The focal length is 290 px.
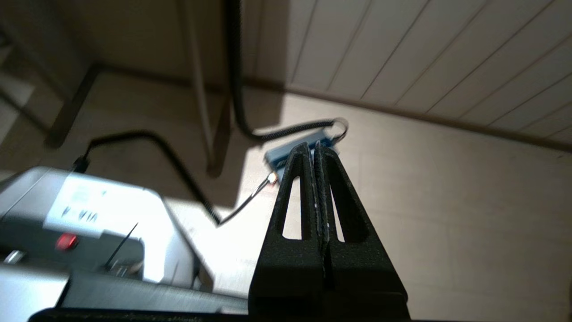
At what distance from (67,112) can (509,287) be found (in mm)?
1478

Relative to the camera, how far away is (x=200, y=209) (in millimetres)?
845

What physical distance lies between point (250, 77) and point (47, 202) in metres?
0.667

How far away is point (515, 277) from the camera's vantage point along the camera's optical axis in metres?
0.903

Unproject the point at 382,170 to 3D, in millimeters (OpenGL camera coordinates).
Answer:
(319, -37, -976)

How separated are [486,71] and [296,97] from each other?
1.899 ft

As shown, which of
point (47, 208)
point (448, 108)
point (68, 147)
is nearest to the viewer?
point (47, 208)

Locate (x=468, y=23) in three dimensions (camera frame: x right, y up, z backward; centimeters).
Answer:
(43.5, 32.7, -69.0)

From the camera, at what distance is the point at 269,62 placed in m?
0.909

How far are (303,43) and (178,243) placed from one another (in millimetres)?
617

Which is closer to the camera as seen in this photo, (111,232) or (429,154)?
(111,232)

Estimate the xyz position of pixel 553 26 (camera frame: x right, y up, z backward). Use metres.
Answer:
(0.616, 0.307, -0.665)

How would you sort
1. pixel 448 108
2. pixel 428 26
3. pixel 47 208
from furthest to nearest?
pixel 448 108
pixel 428 26
pixel 47 208

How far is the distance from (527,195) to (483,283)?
380 mm

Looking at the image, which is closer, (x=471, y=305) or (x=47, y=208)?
(x=47, y=208)

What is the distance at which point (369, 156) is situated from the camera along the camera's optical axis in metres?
0.986

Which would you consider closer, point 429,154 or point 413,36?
point 413,36

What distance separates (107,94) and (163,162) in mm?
304

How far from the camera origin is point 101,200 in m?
0.548

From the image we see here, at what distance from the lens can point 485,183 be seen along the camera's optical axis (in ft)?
3.322

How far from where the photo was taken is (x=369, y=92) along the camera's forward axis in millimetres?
987

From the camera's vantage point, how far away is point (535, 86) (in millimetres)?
848

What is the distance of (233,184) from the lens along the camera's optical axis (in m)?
0.883
